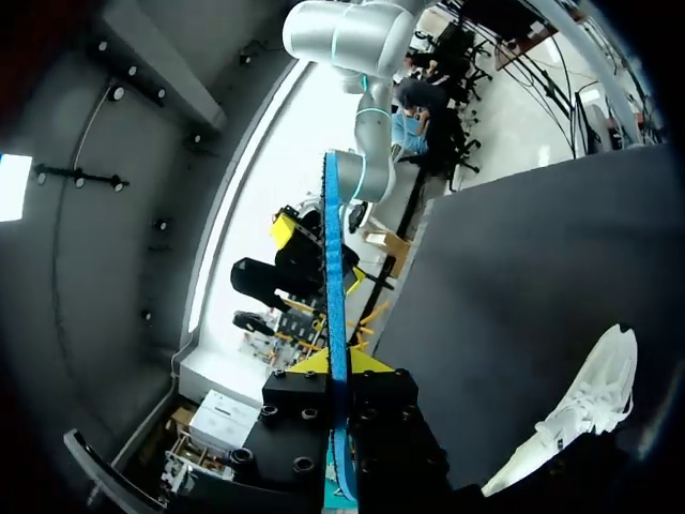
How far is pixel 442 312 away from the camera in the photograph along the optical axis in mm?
567

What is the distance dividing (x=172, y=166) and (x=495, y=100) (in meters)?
4.015

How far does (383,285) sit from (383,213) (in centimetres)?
106.5

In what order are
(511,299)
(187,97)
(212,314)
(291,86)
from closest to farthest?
(511,299) < (187,97) < (291,86) < (212,314)

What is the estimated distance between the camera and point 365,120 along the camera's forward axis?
47.6 cm

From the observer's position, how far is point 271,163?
295.3cm

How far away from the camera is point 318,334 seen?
278.0 centimetres

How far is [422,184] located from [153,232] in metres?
3.992

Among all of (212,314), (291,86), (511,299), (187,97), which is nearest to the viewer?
(511,299)

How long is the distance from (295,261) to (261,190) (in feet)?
9.997

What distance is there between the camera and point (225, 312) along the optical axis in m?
3.234

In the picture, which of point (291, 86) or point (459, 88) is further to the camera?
point (291, 86)

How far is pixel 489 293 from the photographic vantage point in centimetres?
41.5

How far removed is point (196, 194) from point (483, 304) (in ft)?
10.938

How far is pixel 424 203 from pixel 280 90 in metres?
2.620

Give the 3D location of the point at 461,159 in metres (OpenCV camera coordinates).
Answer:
(1.316, -1.120, 2.012)

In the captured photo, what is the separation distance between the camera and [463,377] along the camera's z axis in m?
0.384

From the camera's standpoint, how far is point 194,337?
3.218m

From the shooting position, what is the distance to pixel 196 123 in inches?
80.35

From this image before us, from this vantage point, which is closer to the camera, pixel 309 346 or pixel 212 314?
pixel 309 346

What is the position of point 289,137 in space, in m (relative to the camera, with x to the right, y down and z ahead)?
(-0.748, -1.838, 2.914)

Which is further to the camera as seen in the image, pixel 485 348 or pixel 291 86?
pixel 291 86

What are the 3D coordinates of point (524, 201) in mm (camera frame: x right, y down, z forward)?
(414, -136, 368)
